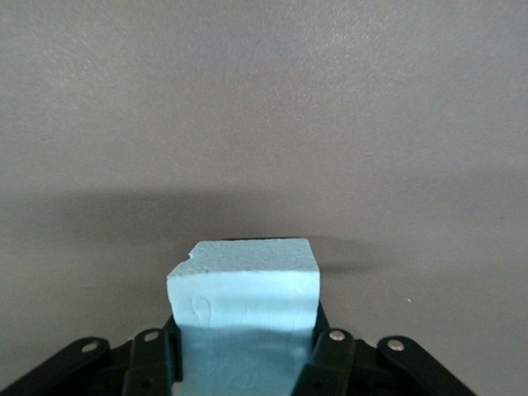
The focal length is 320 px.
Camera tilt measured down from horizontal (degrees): 78 deg
